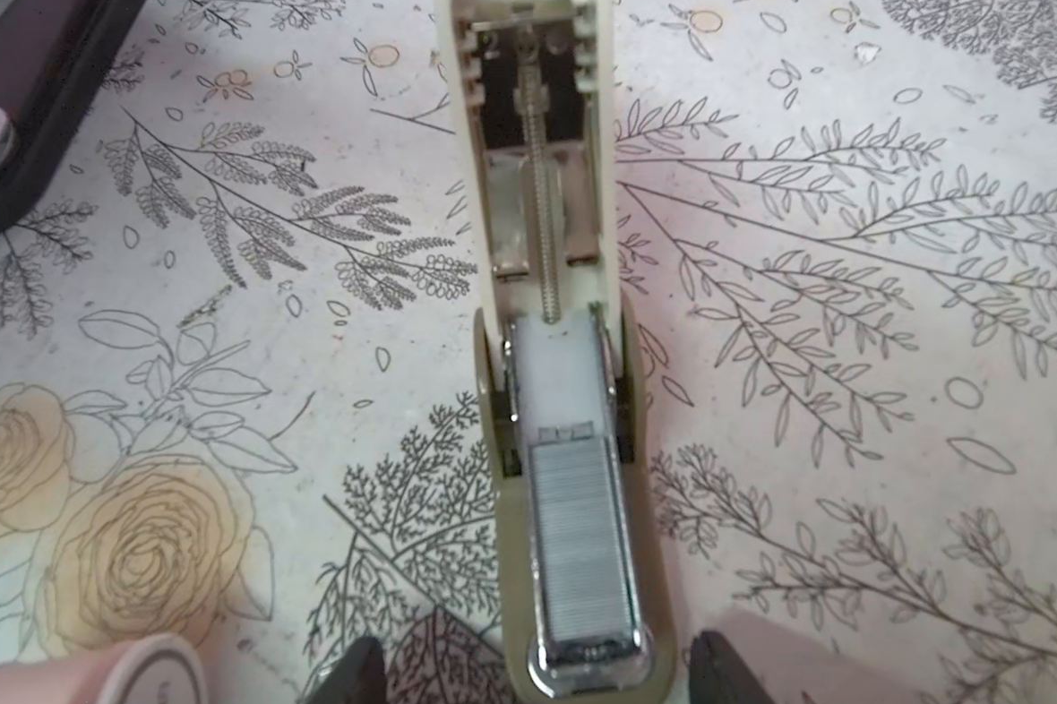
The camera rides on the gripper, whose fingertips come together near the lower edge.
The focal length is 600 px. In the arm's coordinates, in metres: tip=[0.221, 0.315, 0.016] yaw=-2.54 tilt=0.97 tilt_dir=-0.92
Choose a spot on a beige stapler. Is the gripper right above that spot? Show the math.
Beige stapler: at (557, 364)
Where the gripper would land: (530, 671)
Error right in the image ≈ 0.006 m
Error up in the image ≈ 0.042 m
Image right, in the arm's axes = (cos(yaw), sin(yaw)) = (cos(-2.54), sin(-2.54)) = (-0.824, -0.566)
Image up, in the arm's axes = (-sin(yaw), cos(yaw)) = (0.566, -0.824)
Move = error right · image right + error up · image up = 0.006 · (-0.824, -0.566) + 0.042 · (0.566, -0.824) = (0.019, -0.038) m
Goal = tip + move = (0.221, 0.315) + (0.019, -0.038) = (0.240, 0.277) m
Length of the move = √(0.019² + (-0.038)²) = 0.042 m
Lined up (within 0.02 m)? 0.042 ≥ 0.02, so no
